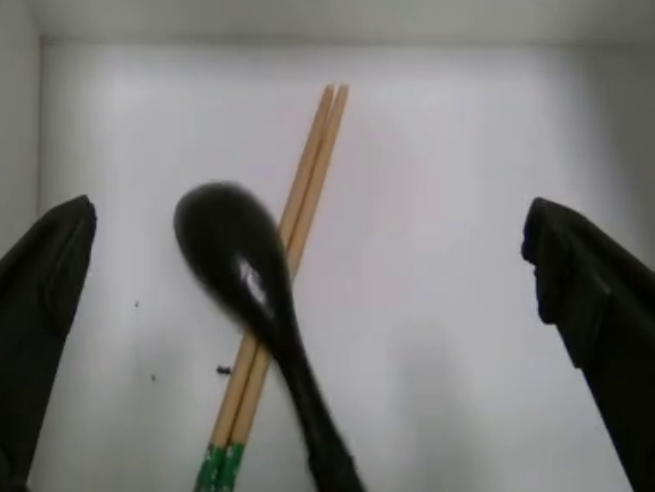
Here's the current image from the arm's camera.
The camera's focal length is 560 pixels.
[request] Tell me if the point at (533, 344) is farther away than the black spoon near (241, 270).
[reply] Yes.
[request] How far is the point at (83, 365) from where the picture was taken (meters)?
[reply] 0.209 meters from the camera.
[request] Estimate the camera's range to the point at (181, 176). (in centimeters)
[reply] Roughly 23.6 centimeters from the viewpoint.
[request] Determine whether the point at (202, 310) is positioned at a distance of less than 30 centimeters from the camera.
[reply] Yes.
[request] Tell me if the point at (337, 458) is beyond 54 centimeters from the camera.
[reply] No.
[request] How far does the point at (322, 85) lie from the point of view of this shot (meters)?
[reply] It's 0.266 meters away.
